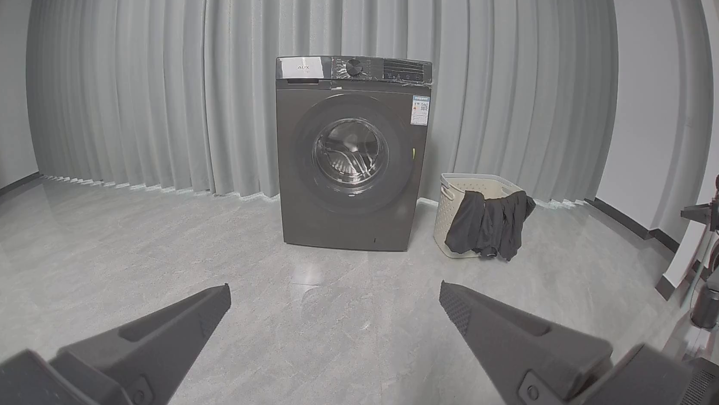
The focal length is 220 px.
- 0.88 m wide hole, the machine seen at (351, 119) pass or not
a: No
b: Yes
- b
- what is distance of the basket to the camera
a: 0.929 m
b: 0.501 m
- a
